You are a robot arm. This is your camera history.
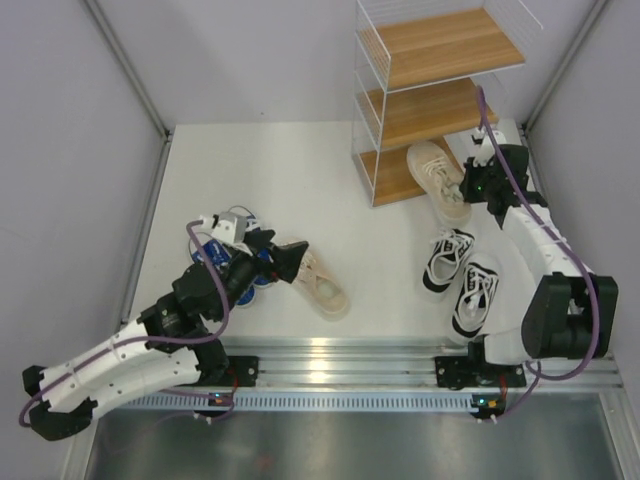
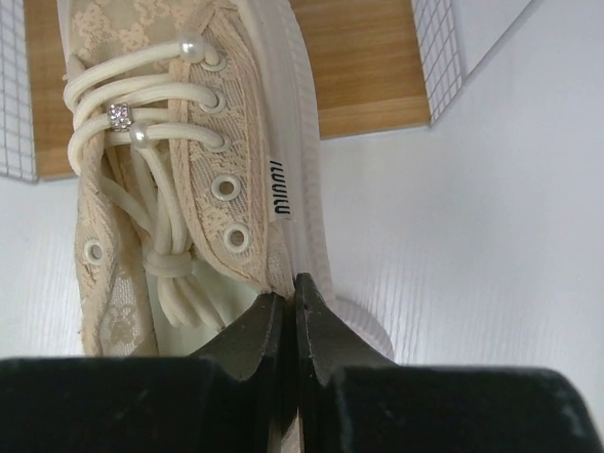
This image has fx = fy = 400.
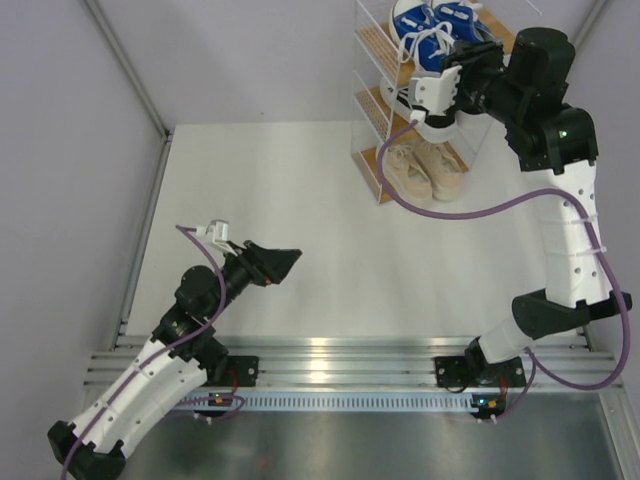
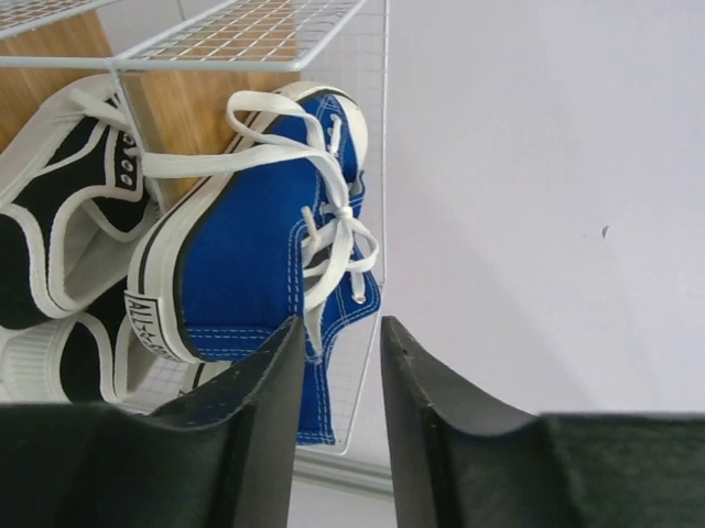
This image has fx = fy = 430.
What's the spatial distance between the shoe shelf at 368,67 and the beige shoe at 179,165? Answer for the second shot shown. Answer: 20.8 cm.
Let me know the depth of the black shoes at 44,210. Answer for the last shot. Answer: 24.3 cm.
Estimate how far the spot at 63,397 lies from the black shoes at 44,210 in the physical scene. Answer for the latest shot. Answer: 12.5 cm.
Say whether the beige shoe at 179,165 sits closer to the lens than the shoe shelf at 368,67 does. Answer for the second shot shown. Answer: Yes.
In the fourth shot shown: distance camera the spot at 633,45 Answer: 36.4 cm.
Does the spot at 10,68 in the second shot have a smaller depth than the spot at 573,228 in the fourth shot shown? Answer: Yes.
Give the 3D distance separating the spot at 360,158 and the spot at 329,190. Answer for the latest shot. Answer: 11.3 cm.
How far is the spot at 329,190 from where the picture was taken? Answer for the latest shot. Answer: 21.8 cm.
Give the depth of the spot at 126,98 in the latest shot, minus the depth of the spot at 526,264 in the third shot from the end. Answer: -11.4 cm.
